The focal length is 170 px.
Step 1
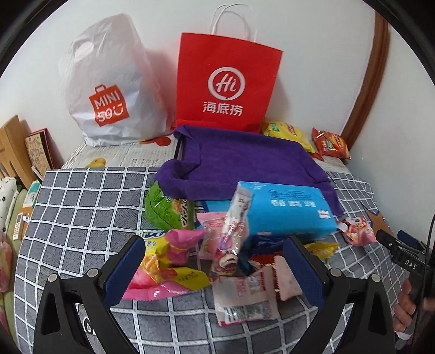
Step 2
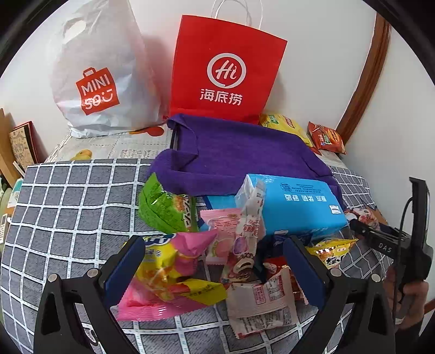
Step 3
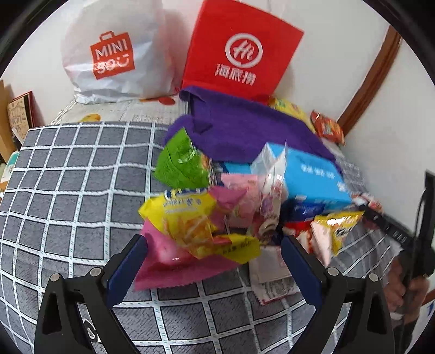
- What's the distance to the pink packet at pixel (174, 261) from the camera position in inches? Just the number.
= 4.1
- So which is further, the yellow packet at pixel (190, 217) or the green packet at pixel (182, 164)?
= green packet
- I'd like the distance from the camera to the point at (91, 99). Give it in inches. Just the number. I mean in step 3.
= 9.9
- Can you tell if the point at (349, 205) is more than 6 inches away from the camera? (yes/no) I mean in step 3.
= Yes
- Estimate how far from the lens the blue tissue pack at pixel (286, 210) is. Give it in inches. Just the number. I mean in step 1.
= 8.2
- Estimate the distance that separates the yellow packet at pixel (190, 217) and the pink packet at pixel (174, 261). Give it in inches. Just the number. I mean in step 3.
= 1.3
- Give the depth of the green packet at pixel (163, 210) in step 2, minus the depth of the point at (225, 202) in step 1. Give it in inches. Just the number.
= -4.4
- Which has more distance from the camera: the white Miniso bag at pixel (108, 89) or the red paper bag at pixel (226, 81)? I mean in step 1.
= red paper bag
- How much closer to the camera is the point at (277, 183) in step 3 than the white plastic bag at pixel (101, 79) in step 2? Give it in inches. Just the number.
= 2.0
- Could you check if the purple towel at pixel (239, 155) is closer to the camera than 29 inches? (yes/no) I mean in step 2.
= Yes
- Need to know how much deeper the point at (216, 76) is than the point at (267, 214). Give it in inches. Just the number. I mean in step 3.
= 6.3
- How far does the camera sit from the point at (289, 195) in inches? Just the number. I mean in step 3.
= 6.5
